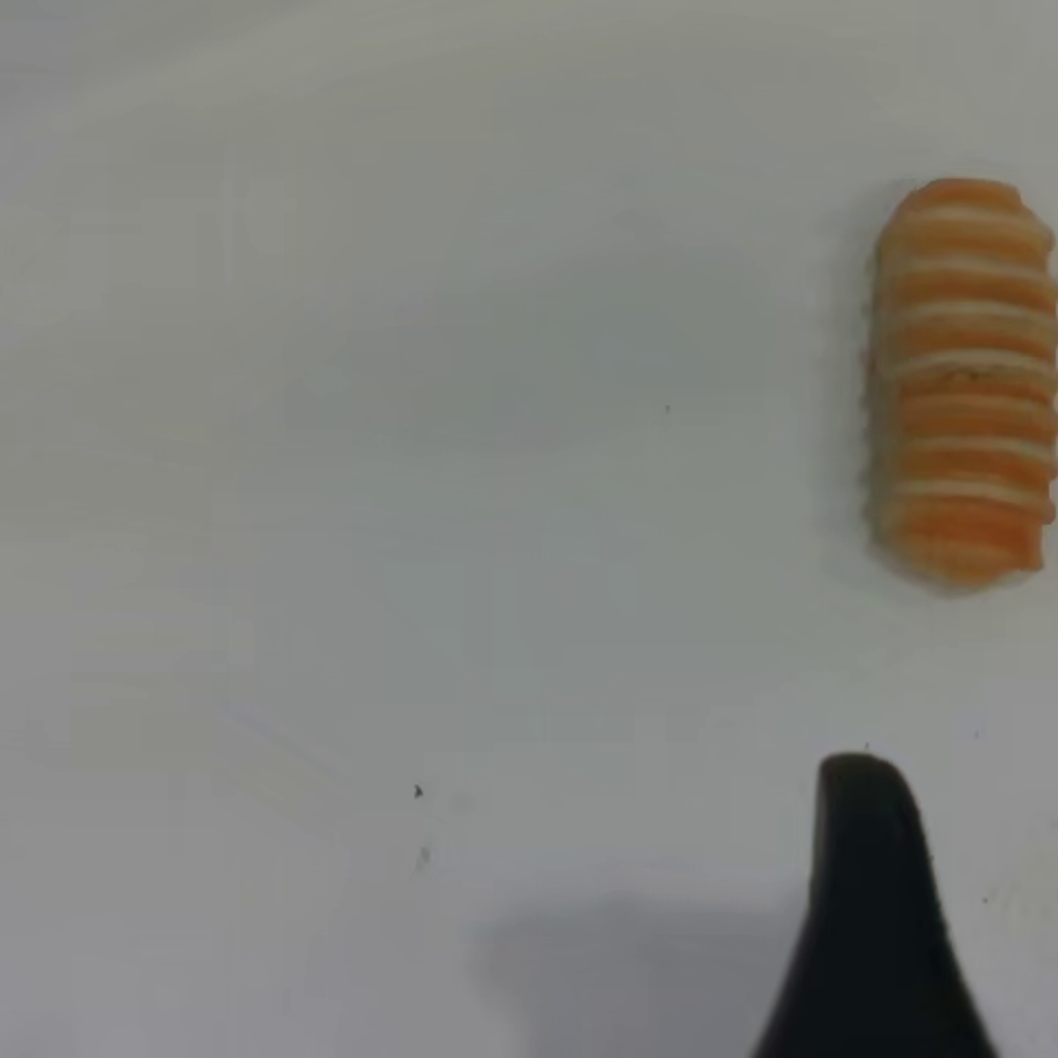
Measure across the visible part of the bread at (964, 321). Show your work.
Physical size ≈ 15.0 cm
Opposite edges: (960, 179), (973, 584)
Apparent size = √((973 - 960)² + (584 - 179)²) = 405 px
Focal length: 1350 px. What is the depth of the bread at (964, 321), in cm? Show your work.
Distance = focal length × physical size / apparent size = 1350 × 15.0 / 405 = 50.0 cm
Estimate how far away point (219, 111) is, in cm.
54.7
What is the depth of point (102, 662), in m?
0.482
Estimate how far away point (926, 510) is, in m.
0.450
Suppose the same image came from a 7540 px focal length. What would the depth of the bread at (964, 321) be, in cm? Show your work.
Distance = focal length × physical size / apparent size = 7540 × 15.0 / 405 = 279.3 cm
